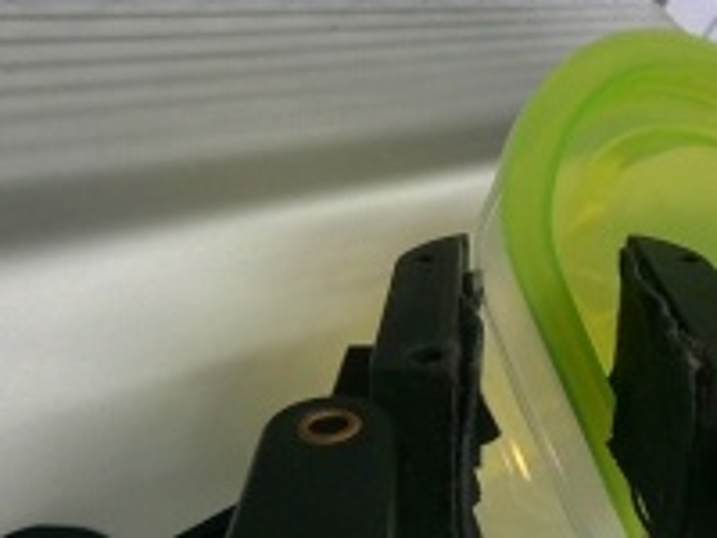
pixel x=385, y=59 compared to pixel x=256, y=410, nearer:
pixel x=256, y=410
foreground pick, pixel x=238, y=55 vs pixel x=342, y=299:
pixel x=342, y=299
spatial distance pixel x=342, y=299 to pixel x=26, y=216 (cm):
6
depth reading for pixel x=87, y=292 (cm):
16
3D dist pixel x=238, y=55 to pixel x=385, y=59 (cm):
5
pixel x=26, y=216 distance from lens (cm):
16
